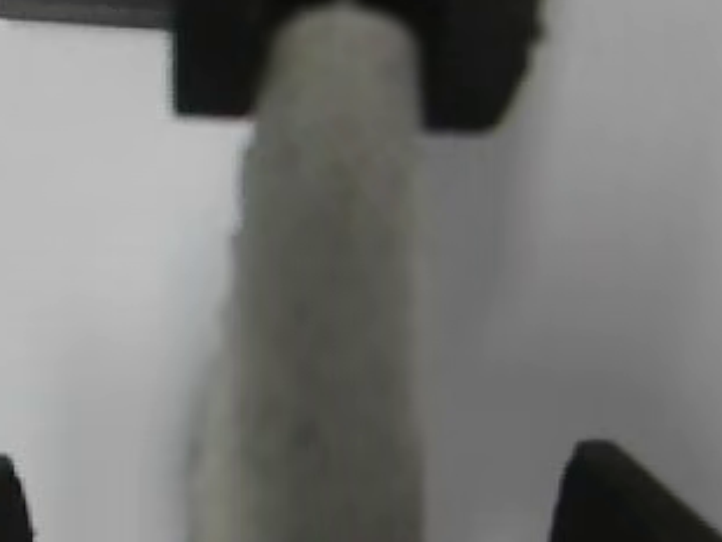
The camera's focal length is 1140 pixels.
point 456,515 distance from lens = 0.20 metres
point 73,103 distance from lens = 0.18 metres
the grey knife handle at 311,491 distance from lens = 0.06 metres
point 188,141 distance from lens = 0.18 metres
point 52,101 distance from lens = 0.18 metres
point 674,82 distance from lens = 0.19 metres
